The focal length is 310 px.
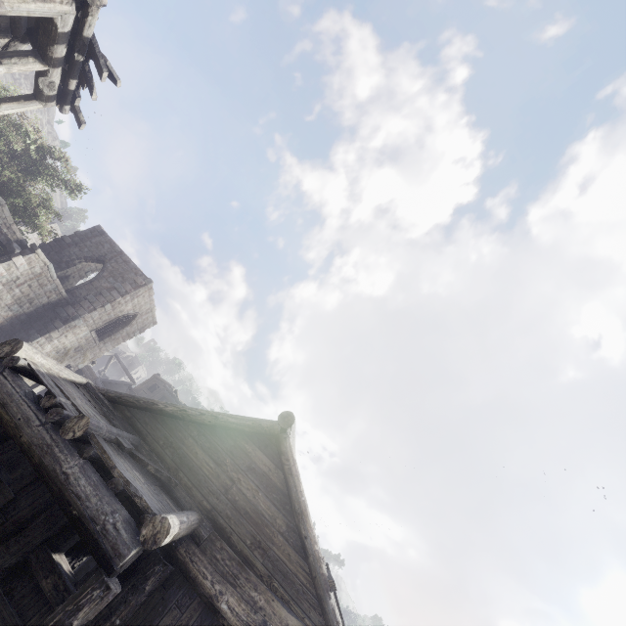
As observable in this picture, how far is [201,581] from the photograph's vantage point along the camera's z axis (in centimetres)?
598

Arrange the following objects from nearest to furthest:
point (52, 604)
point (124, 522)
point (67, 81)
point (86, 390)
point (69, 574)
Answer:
point (124, 522) → point (52, 604) → point (69, 574) → point (86, 390) → point (67, 81)

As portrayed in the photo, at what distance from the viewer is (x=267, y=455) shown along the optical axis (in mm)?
7617

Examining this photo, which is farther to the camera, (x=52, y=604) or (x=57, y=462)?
(x=52, y=604)

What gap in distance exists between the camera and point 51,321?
18.1m

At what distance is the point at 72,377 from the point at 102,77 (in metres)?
7.96

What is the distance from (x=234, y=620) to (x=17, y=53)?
558 inches

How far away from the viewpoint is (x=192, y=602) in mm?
5855

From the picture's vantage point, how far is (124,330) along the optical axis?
23.3 metres

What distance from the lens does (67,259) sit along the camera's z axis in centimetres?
2022

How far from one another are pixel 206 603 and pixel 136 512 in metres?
2.24

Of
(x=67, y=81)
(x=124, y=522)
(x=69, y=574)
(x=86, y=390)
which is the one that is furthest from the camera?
(x=67, y=81)

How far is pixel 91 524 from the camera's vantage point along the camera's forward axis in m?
4.54

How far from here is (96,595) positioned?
4.11 m

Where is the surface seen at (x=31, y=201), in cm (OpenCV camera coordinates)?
(-1499, -592, 1669)

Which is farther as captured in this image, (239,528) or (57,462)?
(239,528)

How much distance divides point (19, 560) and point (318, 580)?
547 cm

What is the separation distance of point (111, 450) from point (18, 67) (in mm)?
10204

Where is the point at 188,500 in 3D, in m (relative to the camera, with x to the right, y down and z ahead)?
(-2.72, 4.08, 6.82)

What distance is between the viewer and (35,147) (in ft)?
57.6

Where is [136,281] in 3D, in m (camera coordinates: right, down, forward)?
(-11.87, -2.14, 21.05)

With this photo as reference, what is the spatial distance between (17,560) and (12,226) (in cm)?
1771

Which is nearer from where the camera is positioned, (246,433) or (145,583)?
(145,583)
